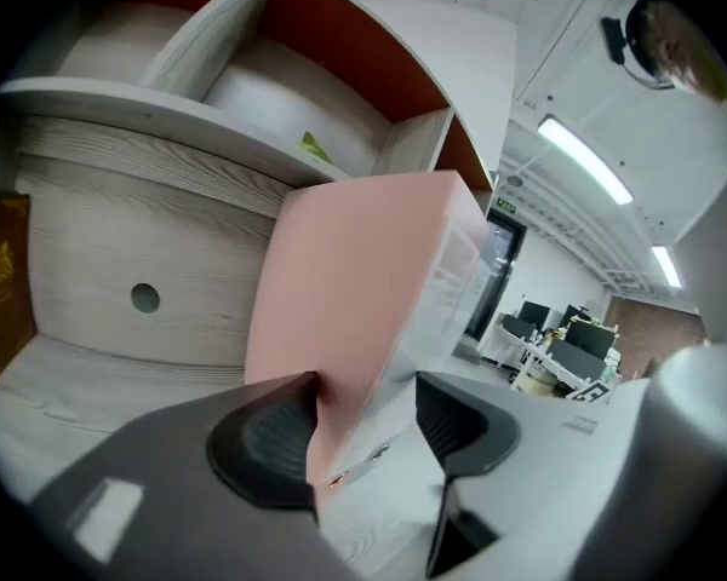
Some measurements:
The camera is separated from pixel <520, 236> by 275 centimeters.
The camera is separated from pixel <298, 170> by 15 centimeters.
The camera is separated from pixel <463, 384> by 7 centimeters.
